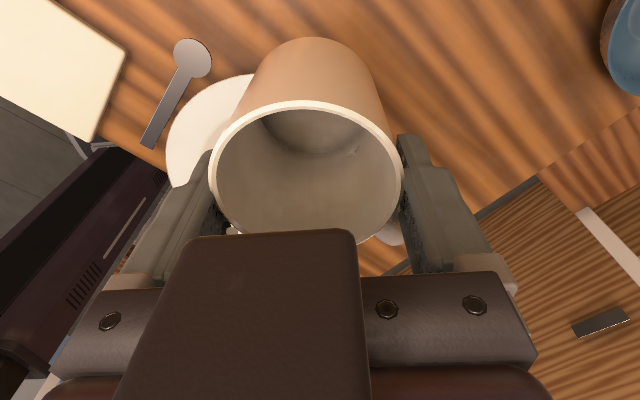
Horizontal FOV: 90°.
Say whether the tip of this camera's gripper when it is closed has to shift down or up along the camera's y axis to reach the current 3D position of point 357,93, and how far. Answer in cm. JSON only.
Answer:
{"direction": "up", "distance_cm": 2.3}

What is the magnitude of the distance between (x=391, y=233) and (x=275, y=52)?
10.5 cm

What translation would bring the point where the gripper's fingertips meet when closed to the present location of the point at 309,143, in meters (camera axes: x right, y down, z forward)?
(-0.003, -0.019, 0.046)

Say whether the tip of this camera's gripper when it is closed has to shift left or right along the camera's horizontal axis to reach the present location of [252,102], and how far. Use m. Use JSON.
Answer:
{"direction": "left", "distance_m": 0.020}

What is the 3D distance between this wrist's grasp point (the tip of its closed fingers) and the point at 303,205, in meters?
0.03

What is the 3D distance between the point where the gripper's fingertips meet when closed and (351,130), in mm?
53

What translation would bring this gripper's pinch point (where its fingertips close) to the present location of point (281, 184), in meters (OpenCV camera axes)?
(-0.017, 0.008, 0.021)

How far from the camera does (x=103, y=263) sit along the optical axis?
0.70 m

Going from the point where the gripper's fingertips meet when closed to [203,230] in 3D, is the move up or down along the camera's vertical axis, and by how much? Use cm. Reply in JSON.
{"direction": "down", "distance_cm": 2.8}

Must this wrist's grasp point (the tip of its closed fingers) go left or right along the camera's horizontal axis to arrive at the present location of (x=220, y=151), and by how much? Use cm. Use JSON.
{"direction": "left", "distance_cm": 3.2}

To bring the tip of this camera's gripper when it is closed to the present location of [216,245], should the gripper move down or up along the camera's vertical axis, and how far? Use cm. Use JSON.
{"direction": "down", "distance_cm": 2.4}

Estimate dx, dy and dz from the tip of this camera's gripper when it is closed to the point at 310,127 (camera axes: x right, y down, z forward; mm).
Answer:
(-2, -28, 39)

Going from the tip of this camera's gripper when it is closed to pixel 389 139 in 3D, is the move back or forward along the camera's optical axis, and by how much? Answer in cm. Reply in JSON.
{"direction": "back", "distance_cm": 4.7}

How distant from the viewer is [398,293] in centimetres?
7.0

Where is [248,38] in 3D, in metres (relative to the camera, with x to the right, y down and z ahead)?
(-0.074, -0.167, 0.334)

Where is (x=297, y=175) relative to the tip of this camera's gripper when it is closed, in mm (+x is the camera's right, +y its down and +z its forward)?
(-9, 2, 32)

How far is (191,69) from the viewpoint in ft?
1.15

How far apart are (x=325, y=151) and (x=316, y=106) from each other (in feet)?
0.34

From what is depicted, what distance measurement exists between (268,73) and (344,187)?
7.1 centimetres

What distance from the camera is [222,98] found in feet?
1.16
